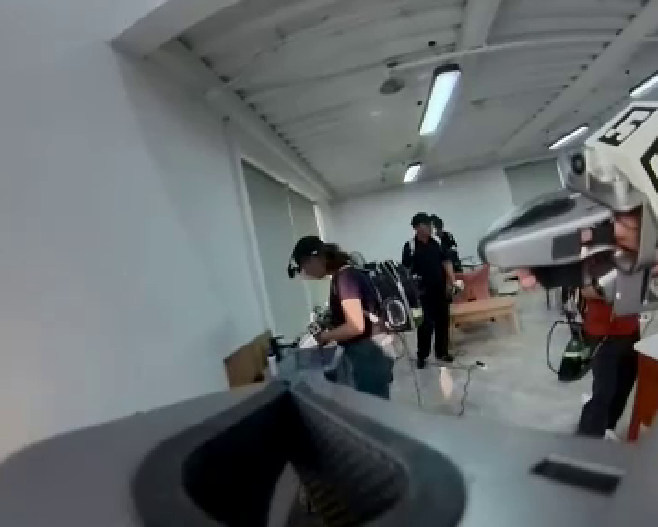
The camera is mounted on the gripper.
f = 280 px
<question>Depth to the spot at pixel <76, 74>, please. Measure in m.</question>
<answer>About 0.654 m.</answer>
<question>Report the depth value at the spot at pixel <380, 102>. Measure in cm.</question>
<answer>Roughly 252.4 cm from the viewpoint.</answer>
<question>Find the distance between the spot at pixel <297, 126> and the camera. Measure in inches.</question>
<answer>104.5 in, roughly.</answer>
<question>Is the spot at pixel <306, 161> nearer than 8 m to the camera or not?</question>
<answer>Yes</answer>
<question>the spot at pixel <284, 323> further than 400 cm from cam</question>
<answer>No</answer>
